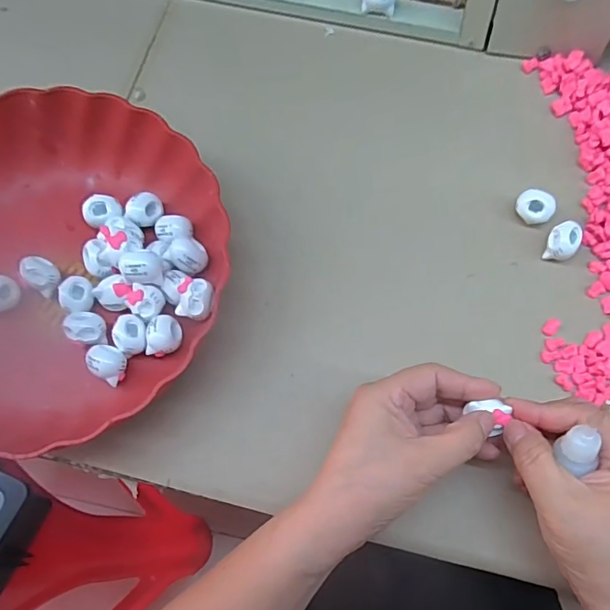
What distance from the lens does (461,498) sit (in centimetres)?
29.0

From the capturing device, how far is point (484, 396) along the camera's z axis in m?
0.270

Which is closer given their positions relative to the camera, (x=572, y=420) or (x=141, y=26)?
(x=572, y=420)

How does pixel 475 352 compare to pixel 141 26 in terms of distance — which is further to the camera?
pixel 141 26

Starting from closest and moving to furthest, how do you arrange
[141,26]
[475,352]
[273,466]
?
[273,466] → [475,352] → [141,26]

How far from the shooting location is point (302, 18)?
1.524 feet

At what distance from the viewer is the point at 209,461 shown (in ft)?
1.018

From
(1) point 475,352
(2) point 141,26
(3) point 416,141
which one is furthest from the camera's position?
(2) point 141,26

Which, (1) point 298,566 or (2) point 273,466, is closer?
(1) point 298,566

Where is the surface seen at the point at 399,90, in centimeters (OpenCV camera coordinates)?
(7.7, -16.0, 43.6)

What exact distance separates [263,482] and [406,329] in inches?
5.55

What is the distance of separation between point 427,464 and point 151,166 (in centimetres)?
28.5

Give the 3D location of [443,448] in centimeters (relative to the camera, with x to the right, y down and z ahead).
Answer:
(7.2, 7.4, 24.5)

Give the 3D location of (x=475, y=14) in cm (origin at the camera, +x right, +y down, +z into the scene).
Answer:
(12.9, -20.7, 42.0)

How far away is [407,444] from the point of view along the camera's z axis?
24.7cm

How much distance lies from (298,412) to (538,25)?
336 millimetres

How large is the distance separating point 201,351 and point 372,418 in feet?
0.456

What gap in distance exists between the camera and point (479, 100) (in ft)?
1.393

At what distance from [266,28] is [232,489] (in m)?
0.366

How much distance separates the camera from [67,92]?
38.8 centimetres

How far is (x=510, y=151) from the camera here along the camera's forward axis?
40.0 centimetres

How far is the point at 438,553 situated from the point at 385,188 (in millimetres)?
261

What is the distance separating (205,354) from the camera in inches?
13.54
